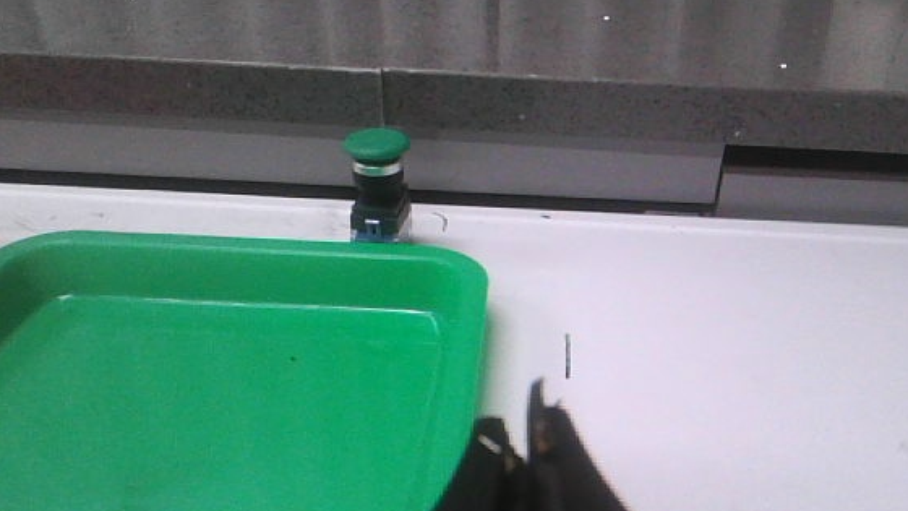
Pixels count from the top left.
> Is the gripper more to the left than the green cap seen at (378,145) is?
no
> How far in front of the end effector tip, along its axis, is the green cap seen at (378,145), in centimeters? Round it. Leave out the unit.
34
